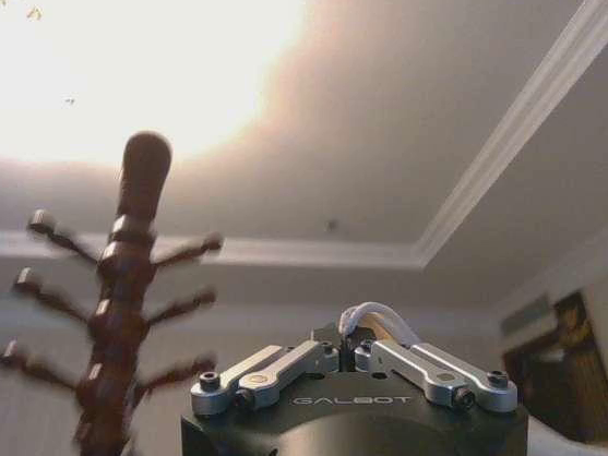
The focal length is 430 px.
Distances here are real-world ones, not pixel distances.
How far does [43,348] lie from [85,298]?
0.49m

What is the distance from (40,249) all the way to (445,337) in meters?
3.13

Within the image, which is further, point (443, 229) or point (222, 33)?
point (443, 229)

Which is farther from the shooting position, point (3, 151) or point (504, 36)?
point (3, 151)

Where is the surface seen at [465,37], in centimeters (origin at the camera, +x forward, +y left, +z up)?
(155.4, -58.9, 69.4)

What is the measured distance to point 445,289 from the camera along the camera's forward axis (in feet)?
11.03

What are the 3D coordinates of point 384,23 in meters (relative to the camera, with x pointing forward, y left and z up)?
(1.503, -0.283, 0.715)

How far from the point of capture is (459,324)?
3734 mm

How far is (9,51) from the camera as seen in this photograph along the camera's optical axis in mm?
1377

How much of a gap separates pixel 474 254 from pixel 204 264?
1.79m

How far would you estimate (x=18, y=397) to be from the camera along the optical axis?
3167 mm

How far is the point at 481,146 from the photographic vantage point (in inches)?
81.74

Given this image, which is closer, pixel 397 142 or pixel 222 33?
pixel 222 33

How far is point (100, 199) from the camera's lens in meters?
2.43

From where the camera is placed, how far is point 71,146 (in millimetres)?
2032

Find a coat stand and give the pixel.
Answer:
(124,298)

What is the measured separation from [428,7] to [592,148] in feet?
3.51

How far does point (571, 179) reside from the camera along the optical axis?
2.10 metres
